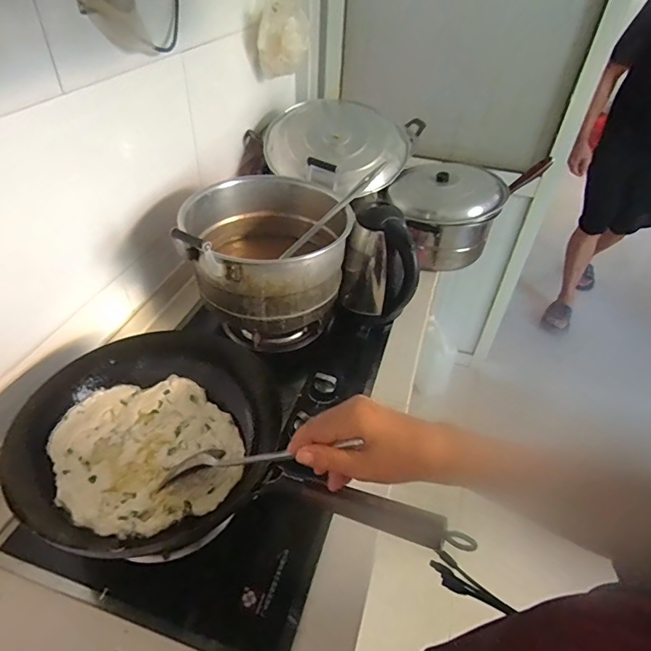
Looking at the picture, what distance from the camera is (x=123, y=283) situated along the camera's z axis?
0.837m

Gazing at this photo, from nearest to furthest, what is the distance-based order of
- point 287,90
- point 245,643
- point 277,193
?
point 245,643
point 277,193
point 287,90

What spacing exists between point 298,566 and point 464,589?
210 mm

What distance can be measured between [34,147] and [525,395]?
1983 mm

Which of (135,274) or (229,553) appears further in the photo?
(135,274)

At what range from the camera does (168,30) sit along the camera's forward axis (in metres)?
0.760

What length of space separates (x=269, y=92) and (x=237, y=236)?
0.642 metres

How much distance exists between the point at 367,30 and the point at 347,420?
130.7 cm

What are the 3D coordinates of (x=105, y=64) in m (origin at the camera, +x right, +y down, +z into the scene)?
(-0.336, -0.399, 0.687)

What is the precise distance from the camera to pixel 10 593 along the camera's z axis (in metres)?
0.549

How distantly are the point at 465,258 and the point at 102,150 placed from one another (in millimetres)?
785

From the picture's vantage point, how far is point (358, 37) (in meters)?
1.309

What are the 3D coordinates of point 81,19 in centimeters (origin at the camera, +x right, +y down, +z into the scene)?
(-33.3, -41.9, 61.6)

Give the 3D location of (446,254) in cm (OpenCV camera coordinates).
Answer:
(28.4, -16.6, 105.3)

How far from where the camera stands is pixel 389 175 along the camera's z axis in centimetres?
111.3

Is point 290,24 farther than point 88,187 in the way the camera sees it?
Yes

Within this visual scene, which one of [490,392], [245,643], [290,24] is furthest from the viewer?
[490,392]

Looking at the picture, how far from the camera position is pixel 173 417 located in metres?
0.652

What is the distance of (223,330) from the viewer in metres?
0.893

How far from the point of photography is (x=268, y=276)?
707mm

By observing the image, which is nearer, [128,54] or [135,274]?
[128,54]

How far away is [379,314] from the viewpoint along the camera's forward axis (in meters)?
0.902

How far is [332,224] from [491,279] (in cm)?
96.2
